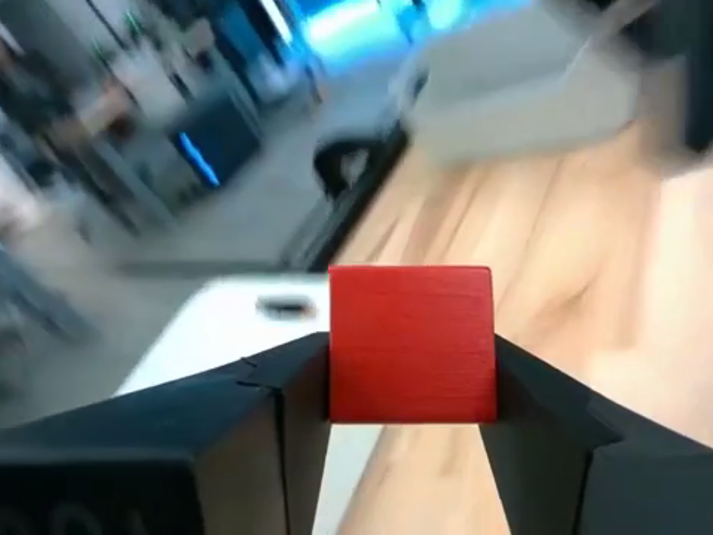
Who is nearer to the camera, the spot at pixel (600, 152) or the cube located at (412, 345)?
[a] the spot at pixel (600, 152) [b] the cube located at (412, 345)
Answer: b
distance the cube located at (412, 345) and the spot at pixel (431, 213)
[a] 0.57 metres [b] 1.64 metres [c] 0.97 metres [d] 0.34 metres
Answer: d
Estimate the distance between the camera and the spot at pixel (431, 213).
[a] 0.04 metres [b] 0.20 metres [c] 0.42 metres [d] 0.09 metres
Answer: c
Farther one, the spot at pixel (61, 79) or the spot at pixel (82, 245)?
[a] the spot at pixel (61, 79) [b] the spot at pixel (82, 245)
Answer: b
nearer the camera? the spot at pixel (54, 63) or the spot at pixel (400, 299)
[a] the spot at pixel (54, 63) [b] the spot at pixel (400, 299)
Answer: b
